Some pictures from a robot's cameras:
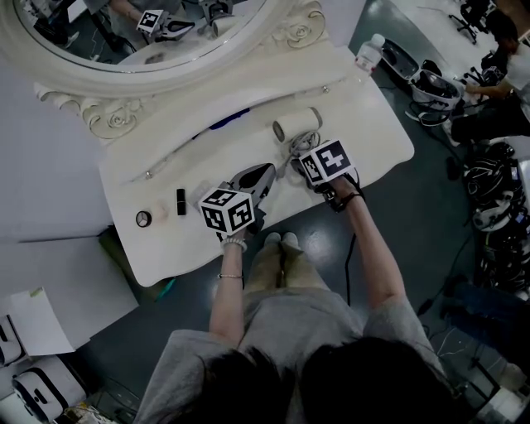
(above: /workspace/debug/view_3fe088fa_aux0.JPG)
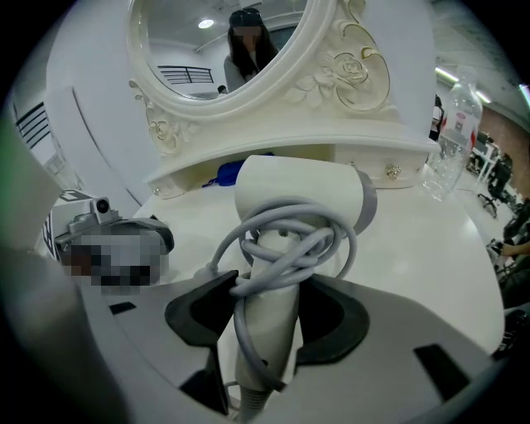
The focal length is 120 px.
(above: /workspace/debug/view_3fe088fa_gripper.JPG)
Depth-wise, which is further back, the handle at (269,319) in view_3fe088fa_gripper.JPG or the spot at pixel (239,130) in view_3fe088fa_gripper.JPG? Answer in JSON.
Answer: {"estimate": "spot at pixel (239,130) in view_3fe088fa_gripper.JPG"}
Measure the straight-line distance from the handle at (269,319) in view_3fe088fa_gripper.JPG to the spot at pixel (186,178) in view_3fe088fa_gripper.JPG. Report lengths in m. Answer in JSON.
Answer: {"estimate_m": 0.381}
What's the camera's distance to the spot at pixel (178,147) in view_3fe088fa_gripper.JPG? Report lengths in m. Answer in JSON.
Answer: {"estimate_m": 0.325}
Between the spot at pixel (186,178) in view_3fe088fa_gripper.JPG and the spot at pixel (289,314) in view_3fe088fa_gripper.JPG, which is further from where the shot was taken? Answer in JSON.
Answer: {"estimate": "spot at pixel (186,178) in view_3fe088fa_gripper.JPG"}
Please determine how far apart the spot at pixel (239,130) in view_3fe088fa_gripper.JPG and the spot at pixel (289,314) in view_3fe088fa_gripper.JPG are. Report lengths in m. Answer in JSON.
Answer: {"estimate_m": 0.340}
